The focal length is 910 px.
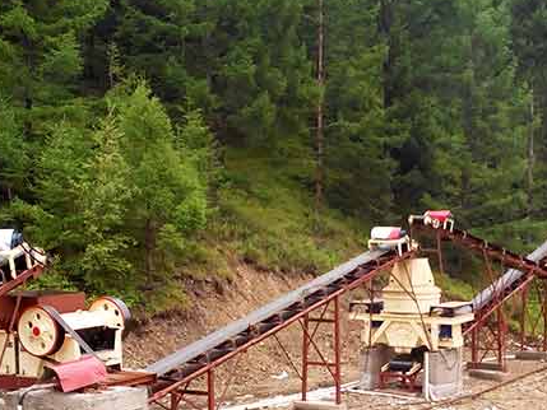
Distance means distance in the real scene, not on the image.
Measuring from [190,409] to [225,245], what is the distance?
11.0m

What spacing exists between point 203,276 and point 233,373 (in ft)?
14.3

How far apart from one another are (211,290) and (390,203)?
13358 millimetres

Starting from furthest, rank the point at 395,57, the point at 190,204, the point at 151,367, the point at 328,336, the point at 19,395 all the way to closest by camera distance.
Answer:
1. the point at 395,57
2. the point at 328,336
3. the point at 190,204
4. the point at 151,367
5. the point at 19,395

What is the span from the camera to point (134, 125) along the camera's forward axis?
2940 centimetres

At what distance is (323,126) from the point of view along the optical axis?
1574 inches

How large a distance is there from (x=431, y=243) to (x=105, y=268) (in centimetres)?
2236

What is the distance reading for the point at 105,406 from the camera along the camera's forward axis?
15.5 metres

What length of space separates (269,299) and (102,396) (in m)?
18.9

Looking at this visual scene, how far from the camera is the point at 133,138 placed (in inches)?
1158

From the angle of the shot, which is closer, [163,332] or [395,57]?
[163,332]

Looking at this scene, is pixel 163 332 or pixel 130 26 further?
pixel 130 26

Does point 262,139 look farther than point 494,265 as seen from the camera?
No

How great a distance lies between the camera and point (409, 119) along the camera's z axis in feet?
140

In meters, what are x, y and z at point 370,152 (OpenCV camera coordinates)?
(4.21, -2.29, 40.24)

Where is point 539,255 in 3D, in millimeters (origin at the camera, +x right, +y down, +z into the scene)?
(9556, 1821, 33185)

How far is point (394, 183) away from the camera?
43263 mm

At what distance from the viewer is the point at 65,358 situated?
1648 centimetres

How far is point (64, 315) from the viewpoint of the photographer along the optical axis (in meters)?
17.2

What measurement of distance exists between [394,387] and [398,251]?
4.53 meters

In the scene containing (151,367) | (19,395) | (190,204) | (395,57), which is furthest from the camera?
(395,57)

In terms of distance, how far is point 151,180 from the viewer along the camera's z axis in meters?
28.3

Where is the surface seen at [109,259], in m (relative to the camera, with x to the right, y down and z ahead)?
(-4.99, 1.64, 27.53)
